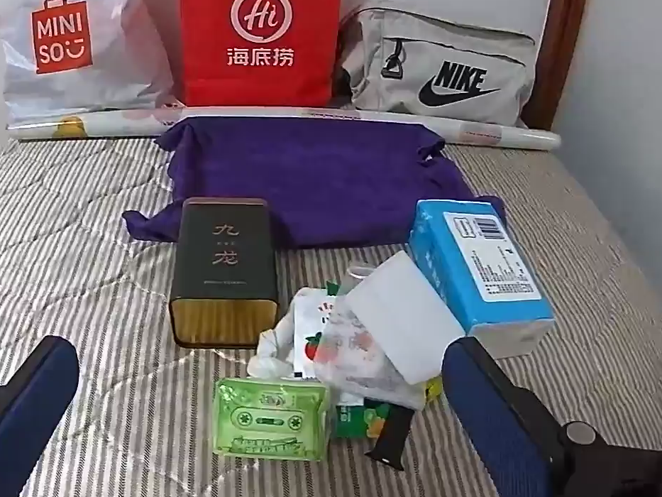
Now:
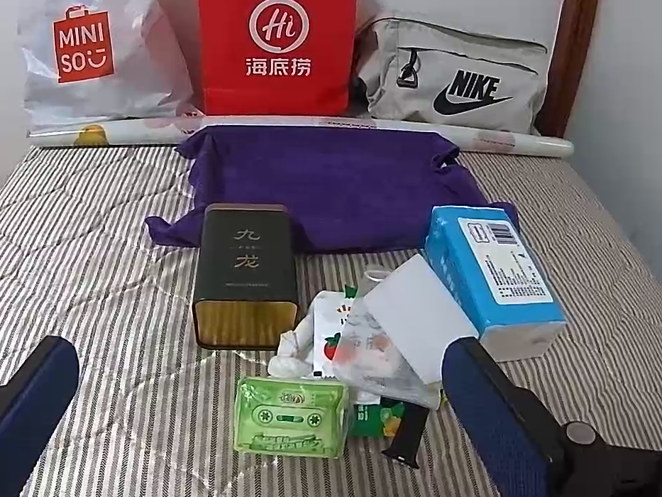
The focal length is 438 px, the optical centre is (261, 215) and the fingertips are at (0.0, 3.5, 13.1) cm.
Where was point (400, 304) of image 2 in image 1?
[384, 302]
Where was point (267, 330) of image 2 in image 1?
[246, 328]
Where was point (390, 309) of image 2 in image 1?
[374, 307]
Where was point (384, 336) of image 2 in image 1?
[367, 335]
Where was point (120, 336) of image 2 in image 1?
[97, 334]
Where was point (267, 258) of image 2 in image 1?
[246, 254]
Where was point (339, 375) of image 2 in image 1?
[320, 376]
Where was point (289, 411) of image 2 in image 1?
[270, 413]
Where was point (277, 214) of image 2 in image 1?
[256, 209]
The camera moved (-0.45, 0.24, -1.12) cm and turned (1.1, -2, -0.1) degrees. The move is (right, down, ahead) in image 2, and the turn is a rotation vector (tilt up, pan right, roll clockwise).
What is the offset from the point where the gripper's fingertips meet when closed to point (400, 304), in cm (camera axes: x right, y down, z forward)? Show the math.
Same point in image 1: (384, 302)
Lens distortion: small
Corrected for the turn = (384, 302) rotated by (-1.1, 2, 0.1) degrees = (401, 312)
Shift in y = 312 - 304 = 8 px, too small to triangulate
Depth by eye ≈ 28.2 cm
Right of the camera ≈ 9.4 cm
Down from the camera ≈ 6.1 cm
From the fingertips = (right, down, depth) - fingertips = (9.4, 6.1, 28.2) - (0.0, 3.5, 13.1) = (9.4, 2.6, 15.1) cm
If I closed now, would that point be between the fingertips? no
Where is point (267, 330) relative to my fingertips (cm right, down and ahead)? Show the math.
Same point in image 1: (246, 328)
Lens distortion: small
Corrected for the turn = (246, 328) rotated by (-1.1, 2, 0.1) degrees = (261, 337)
Shift in y = 337 - 330 = 7 px, too small to triangulate
Depth by eye ≈ 33.1 cm
Right of the camera ≈ 0.4 cm
Down from the camera ≈ 8.9 cm
From the fingertips = (right, down, depth) - fingertips = (0.4, 8.9, 33.1) - (0.0, 3.5, 13.1) = (0.4, 5.4, 20.0) cm
If I closed now, would that point be between the fingertips? no
